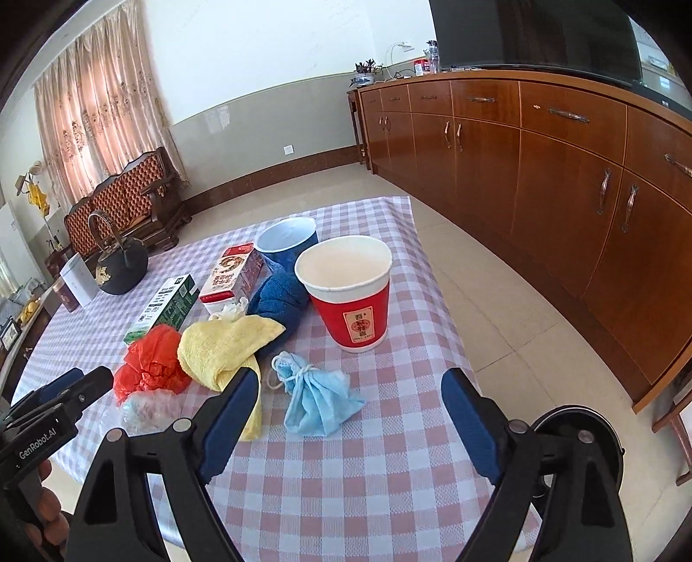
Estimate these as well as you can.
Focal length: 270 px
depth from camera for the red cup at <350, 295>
7.0 inches.
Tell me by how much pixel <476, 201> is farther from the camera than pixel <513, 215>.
7.3 inches.
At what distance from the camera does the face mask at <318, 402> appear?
6.7 inches.
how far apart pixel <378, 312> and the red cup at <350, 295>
1.3 inches.
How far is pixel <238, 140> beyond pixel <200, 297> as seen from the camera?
70.1 inches.
